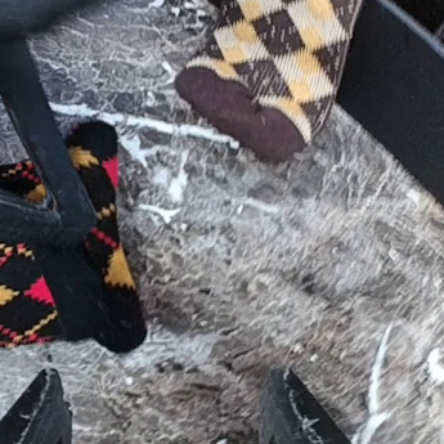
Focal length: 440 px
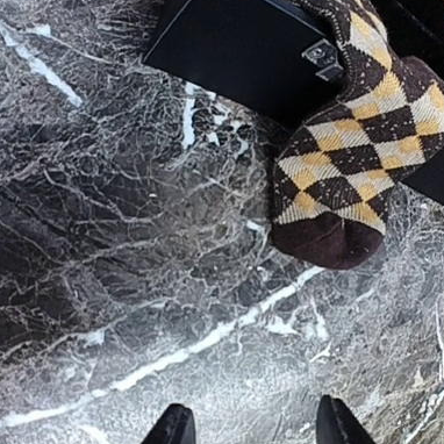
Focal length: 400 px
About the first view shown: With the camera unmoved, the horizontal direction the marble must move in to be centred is left.
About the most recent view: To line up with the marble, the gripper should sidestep left.
